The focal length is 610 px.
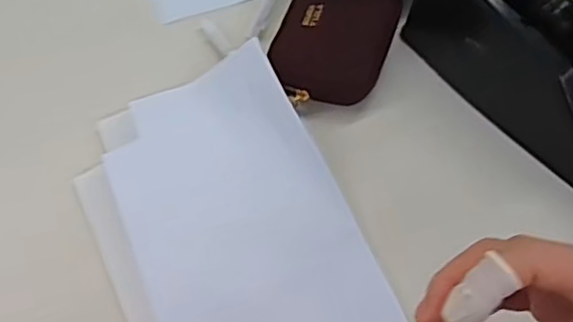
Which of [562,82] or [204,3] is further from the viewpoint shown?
[204,3]

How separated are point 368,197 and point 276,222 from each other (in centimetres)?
6.9

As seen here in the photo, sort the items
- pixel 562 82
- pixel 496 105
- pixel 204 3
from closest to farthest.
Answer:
pixel 562 82 → pixel 496 105 → pixel 204 3

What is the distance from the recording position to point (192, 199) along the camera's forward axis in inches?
16.00

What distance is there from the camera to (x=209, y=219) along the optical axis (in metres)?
0.40

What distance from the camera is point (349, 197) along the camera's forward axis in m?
0.42

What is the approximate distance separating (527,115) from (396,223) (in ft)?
0.37

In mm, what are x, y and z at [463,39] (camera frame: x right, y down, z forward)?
(117, -81, 404)

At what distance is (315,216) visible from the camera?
0.40 meters

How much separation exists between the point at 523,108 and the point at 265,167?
0.569 feet

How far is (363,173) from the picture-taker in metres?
0.43

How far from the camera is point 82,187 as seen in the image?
41.7cm

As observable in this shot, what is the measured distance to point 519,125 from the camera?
0.41 meters

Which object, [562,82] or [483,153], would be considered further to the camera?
[483,153]

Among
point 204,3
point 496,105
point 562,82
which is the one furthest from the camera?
point 204,3

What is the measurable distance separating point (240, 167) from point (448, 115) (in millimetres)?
152

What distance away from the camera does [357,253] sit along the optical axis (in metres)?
0.39

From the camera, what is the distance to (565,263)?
0.25 meters

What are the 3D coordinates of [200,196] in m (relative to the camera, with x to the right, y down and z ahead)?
(-0.057, 0.023, 0.407)

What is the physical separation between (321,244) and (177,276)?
93mm

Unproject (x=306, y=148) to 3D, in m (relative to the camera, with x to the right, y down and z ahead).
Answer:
(0.013, -0.009, 0.414)

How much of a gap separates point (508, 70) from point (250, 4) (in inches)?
7.84

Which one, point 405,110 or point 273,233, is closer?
point 273,233
